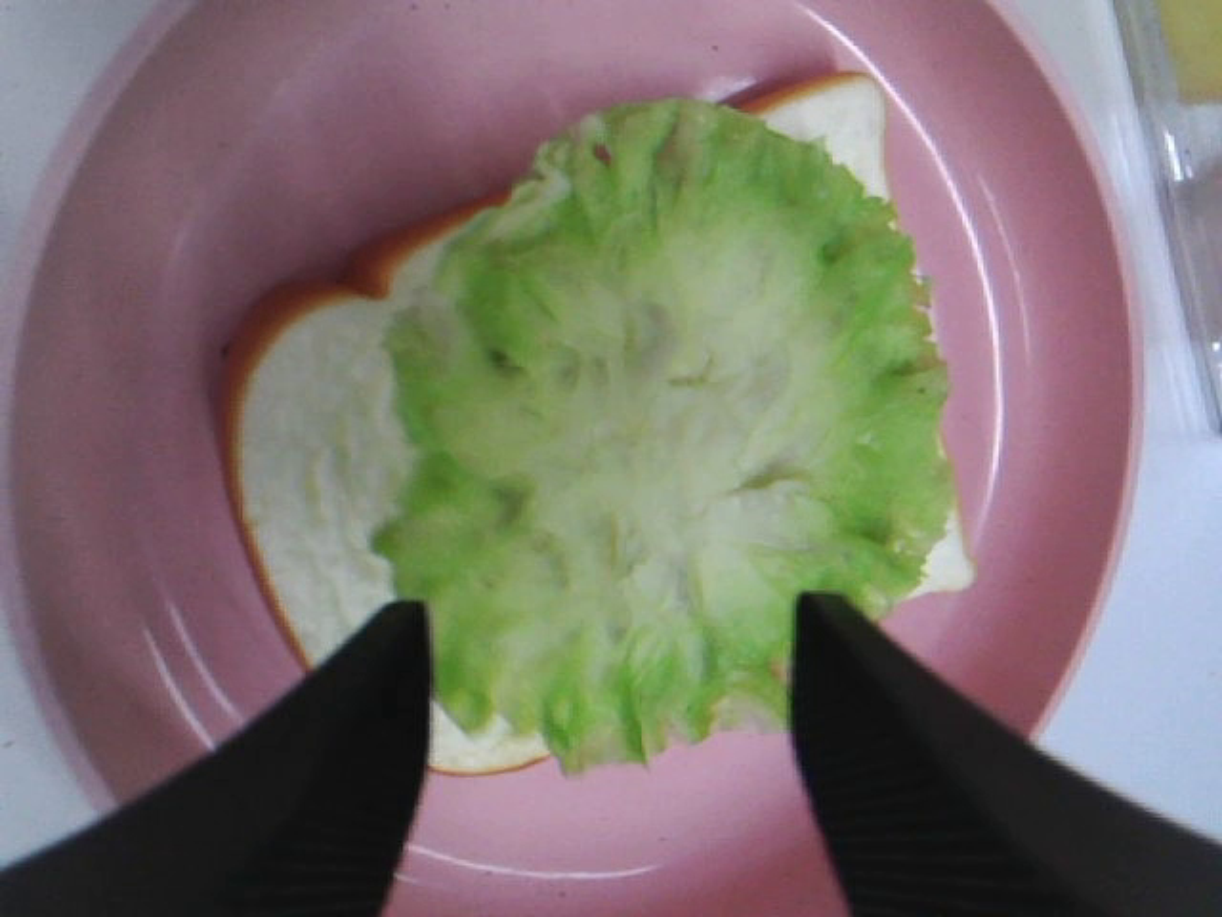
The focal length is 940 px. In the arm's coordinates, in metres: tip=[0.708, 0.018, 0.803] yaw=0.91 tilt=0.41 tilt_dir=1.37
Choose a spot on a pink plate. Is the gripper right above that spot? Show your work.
Pink plate: pixel (281, 132)
Spot straight below the gripper: (518, 565)
Gap right in the picture ≈ -0.033 m
Gap up in the picture ≈ 0.068 m
Picture right, in the arm's axes = (cos(yaw), sin(yaw)) = (cos(0.91), sin(0.91)) = (0.614, 0.790)
Picture up, in the arm's axes = (-sin(yaw), cos(yaw)) = (-0.790, 0.614)
Move = gap right · picture right + gap up · picture up = -0.033 · (0.614, 0.790) + 0.068 · (-0.790, 0.614) = (-0.074, 0.016) m
Target = tip + move = (0.708, 0.018) + (-0.074, 0.016) = (0.634, 0.034) m
Length of the move = √((-0.074)² + 0.016²) = 0.076 m
Lined up (within 0.02 m)? 0.076 ≥ 0.02, so no
